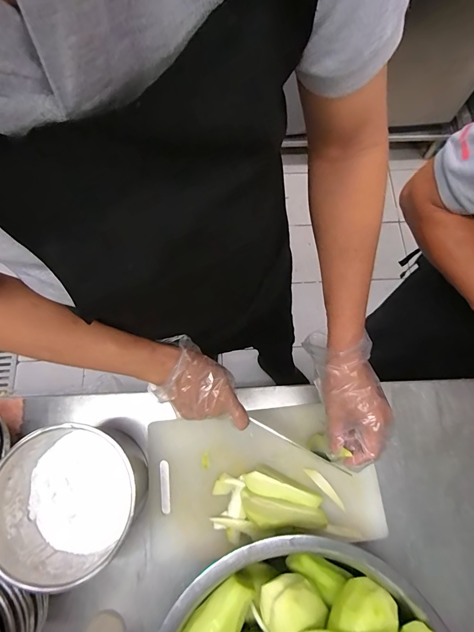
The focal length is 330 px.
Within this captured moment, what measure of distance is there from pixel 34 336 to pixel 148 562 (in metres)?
0.40

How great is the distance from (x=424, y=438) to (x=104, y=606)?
0.58 metres

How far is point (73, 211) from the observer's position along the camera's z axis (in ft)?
0.70

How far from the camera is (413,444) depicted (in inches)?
22.55

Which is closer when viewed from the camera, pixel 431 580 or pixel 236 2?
pixel 236 2

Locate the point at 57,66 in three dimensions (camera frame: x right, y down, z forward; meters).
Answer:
(-0.085, -0.118, 0.156)

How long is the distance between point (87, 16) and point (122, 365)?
34.7 centimetres

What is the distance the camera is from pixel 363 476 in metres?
0.54

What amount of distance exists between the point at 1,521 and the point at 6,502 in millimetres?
25

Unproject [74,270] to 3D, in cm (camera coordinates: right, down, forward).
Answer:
(-12.3, -3.4, 24.8)

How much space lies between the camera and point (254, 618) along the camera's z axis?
1.372 feet

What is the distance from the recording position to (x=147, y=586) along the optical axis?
50.8 cm

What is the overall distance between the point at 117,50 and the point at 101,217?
9.5 centimetres

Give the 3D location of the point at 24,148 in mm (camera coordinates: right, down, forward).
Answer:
(-115, -90, 176)

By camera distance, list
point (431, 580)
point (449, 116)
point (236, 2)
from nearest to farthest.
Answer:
point (236, 2)
point (431, 580)
point (449, 116)

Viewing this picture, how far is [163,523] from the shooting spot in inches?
20.75

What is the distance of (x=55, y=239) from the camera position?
22.3 cm

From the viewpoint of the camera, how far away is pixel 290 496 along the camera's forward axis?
0.50 m

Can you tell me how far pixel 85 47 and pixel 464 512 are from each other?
738 mm

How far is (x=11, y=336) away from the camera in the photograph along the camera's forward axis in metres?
0.36

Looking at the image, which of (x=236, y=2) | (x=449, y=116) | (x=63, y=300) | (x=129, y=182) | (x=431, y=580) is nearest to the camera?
(x=236, y=2)

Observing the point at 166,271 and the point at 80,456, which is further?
the point at 80,456

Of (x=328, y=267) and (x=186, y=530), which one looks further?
(x=186, y=530)
